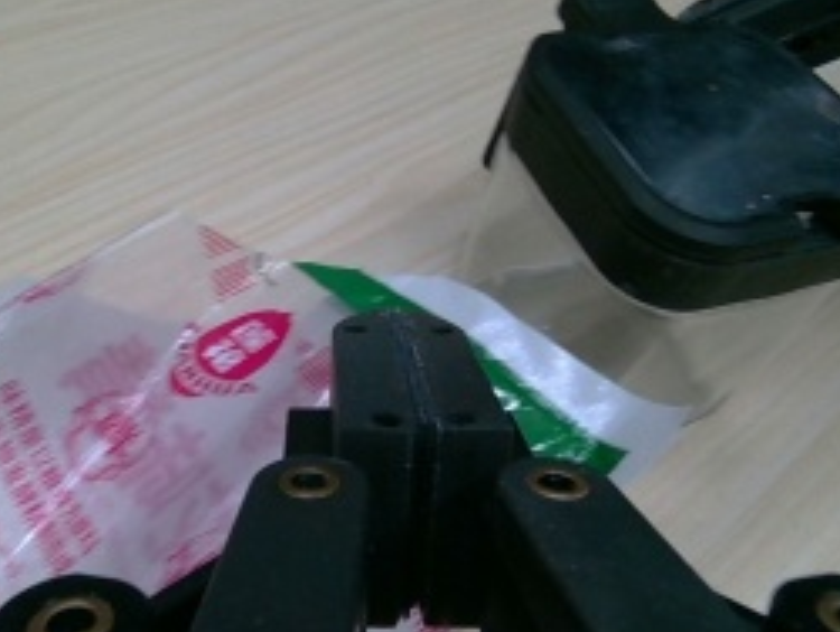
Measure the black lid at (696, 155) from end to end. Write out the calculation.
Actual size ≈ 7.9 cm
Opposite edges: (571, 30), (823, 282)
Size in pixels = √((823 − 571)² + (282 − 30)²) = 356 px
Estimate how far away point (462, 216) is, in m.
0.262
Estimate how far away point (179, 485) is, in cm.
14.0
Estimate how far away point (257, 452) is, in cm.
14.1
